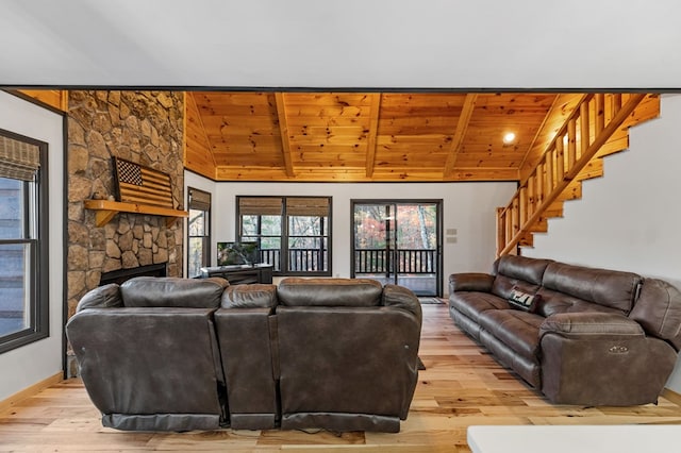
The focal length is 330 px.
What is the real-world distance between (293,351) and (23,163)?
2545 mm

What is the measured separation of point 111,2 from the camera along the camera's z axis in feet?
4.81

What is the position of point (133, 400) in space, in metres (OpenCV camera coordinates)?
(-1.31, 1.10, 2.12)

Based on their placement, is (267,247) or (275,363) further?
(267,247)

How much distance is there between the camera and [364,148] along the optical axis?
249 inches

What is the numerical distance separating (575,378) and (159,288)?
2968 mm

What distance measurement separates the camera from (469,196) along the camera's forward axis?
674cm

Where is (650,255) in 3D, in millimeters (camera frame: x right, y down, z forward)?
(2632, 248, 2836)

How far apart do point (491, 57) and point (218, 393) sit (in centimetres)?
266

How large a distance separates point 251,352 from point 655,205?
3.43 metres

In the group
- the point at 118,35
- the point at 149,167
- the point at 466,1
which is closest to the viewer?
the point at 466,1

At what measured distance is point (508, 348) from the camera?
10.0 ft

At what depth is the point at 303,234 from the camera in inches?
275

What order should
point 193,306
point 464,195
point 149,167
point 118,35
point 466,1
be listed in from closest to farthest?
1. point 466,1
2. point 118,35
3. point 193,306
4. point 149,167
5. point 464,195

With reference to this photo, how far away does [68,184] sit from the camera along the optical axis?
116 inches

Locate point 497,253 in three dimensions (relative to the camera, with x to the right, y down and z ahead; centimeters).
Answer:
(271, 47, 577)

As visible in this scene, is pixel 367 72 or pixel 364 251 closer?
pixel 367 72

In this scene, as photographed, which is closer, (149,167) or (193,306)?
(193,306)

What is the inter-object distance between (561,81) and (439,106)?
3411 mm

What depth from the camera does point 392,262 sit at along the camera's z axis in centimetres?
716

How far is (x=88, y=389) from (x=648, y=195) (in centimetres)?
452

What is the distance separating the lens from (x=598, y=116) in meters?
3.79

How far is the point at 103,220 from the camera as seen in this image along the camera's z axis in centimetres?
322
